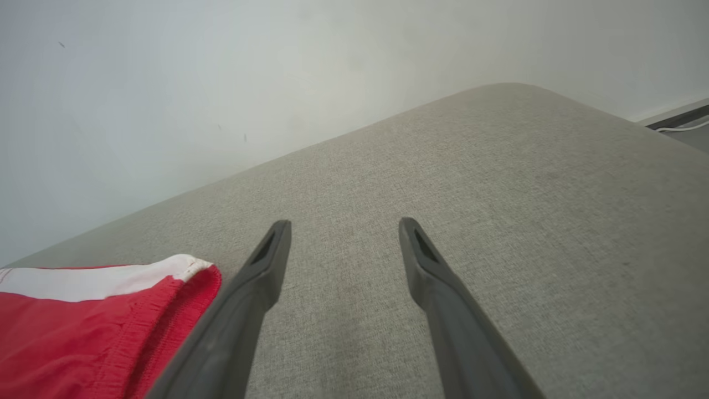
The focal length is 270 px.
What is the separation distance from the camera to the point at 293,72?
462 mm

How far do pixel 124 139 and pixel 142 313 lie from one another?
0.47 meters

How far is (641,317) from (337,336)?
154 mm

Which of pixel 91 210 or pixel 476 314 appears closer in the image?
pixel 476 314

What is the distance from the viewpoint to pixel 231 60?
0.44 m

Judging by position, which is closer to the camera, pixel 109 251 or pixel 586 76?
pixel 109 251

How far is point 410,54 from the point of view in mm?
470

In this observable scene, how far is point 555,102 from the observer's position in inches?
11.64

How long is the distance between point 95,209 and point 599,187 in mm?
810

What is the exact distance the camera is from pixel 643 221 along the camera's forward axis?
0.520ft

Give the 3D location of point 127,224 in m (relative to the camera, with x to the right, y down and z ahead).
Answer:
(-0.303, 0.035, 0.355)

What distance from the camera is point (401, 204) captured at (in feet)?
0.73

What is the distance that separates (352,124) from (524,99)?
297mm

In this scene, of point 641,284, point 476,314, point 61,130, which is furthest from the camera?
point 61,130

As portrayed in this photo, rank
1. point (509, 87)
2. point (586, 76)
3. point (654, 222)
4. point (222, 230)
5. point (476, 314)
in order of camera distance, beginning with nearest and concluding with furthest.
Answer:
1. point (476, 314)
2. point (654, 222)
3. point (222, 230)
4. point (509, 87)
5. point (586, 76)

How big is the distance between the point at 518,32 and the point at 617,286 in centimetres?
49.9

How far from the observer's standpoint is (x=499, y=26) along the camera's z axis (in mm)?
459

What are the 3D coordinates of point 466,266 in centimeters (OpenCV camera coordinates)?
(6.9, 4.2, 16.7)

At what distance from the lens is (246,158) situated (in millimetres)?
541

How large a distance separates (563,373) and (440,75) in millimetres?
492

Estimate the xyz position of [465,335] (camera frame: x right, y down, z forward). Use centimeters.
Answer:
(2.6, 3.3, 6.4)

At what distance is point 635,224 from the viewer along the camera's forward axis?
6.25 inches

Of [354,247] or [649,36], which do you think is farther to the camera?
[649,36]
